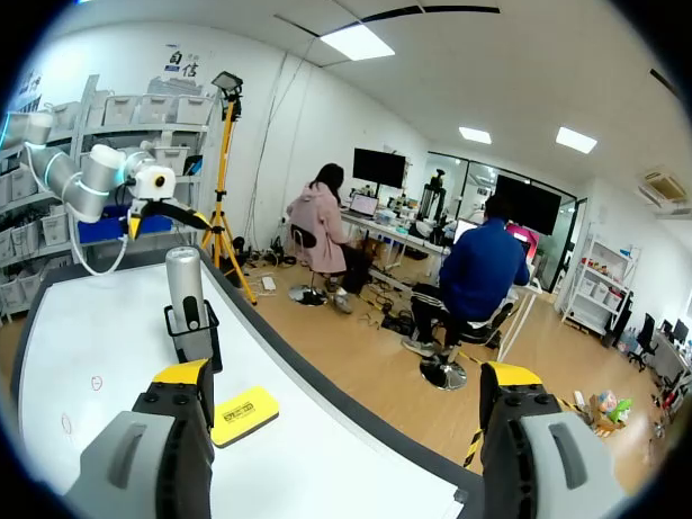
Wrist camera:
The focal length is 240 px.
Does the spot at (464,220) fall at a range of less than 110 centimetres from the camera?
No
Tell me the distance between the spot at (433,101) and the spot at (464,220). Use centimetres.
254.0 centimetres
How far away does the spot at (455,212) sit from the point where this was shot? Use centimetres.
531.8 centimetres
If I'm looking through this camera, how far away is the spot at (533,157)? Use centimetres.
338.1 centimetres
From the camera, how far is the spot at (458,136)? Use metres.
4.218 metres
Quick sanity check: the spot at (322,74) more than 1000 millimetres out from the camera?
Yes
